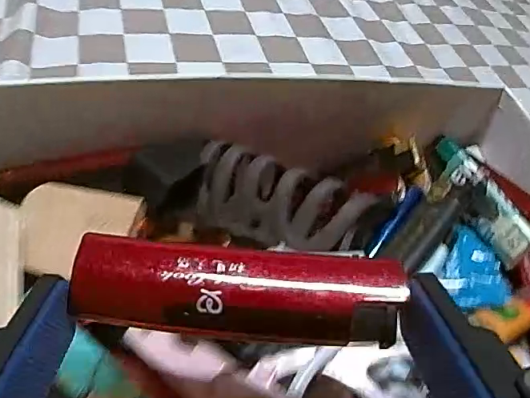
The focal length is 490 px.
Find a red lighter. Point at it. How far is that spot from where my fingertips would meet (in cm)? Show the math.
Where the fingertips would meet: pixel (231, 278), depth ≈ 13.1 cm
Red lighter: pixel (235, 293), depth ≈ 10.8 cm
Forward = object depth - fingertip depth = 10.8 - 13.1 = -2.3 cm
Right of the fingertips ≈ 0.1 cm
Down from the fingertips ≈ -0.3 cm
Straight-line distance = √(forward² + right² + down²) = √((-2.3)² + 0.1² + (-0.3)²) = 2.3 cm
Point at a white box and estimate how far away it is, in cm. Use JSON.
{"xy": [307, 123], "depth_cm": 24.9}
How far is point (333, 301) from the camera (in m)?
0.106
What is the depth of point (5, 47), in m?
0.372
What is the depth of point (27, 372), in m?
0.083
